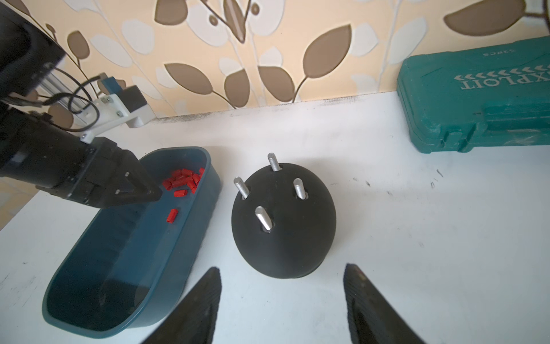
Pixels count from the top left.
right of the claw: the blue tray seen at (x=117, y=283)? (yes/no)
No
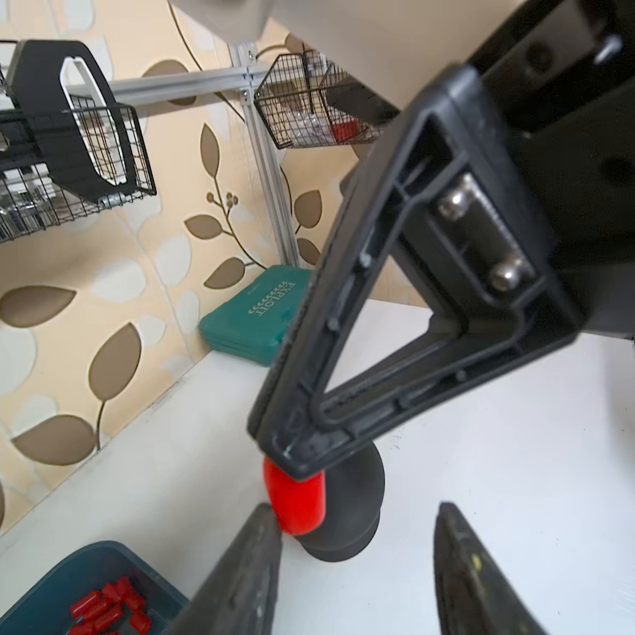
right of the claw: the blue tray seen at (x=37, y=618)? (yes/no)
No
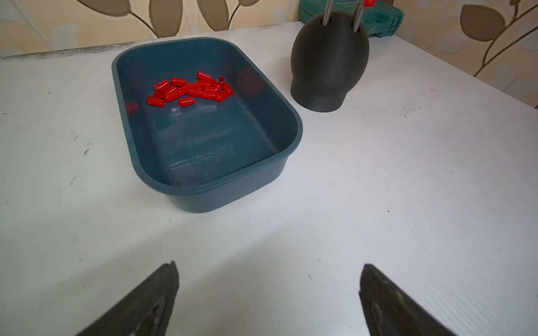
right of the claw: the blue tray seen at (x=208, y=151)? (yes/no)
No
